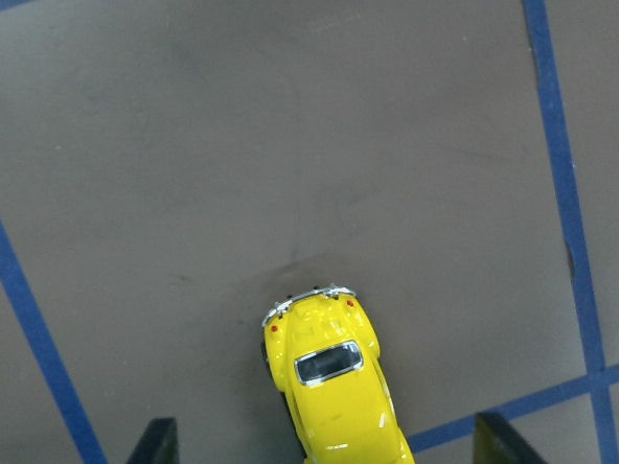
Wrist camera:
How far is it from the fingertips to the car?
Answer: About 3.8 cm.
